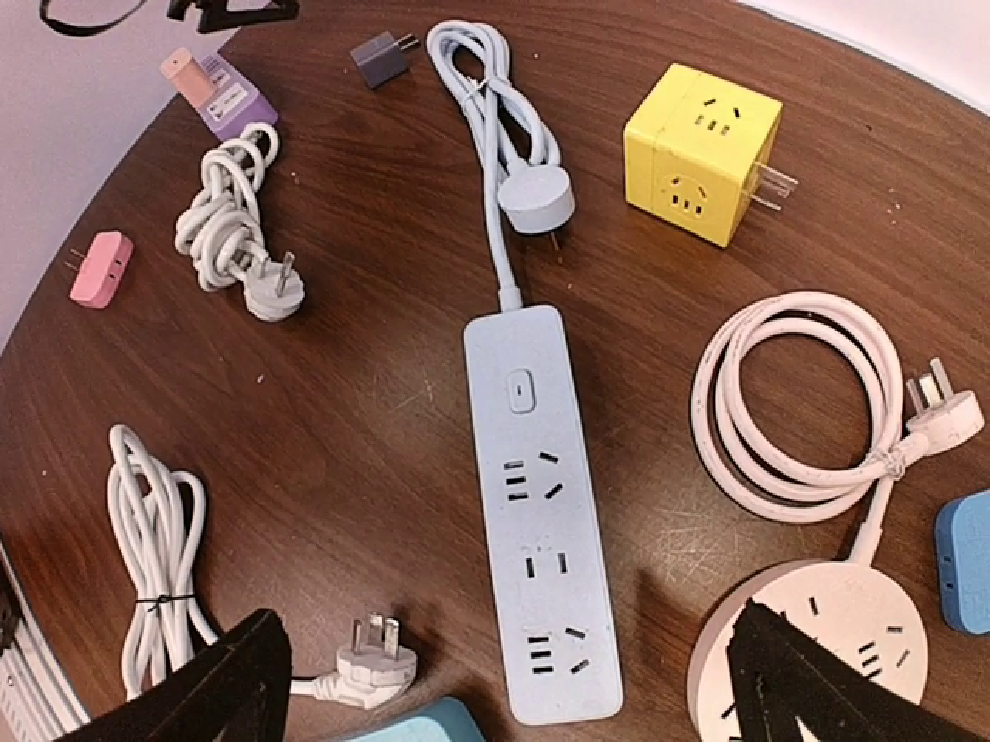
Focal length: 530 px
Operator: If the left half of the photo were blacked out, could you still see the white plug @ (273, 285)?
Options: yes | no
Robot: no
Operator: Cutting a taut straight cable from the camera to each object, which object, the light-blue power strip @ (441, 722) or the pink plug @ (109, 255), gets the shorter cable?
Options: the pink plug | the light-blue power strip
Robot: the light-blue power strip
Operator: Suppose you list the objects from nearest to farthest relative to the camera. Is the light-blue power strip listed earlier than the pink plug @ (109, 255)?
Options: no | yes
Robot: yes
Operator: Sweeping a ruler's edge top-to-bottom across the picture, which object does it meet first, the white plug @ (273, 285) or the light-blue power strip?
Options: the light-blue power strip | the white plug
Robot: the white plug
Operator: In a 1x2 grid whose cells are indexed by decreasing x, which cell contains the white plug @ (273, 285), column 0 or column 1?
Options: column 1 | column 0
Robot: column 1
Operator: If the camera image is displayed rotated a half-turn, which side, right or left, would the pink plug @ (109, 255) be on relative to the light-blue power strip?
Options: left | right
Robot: right
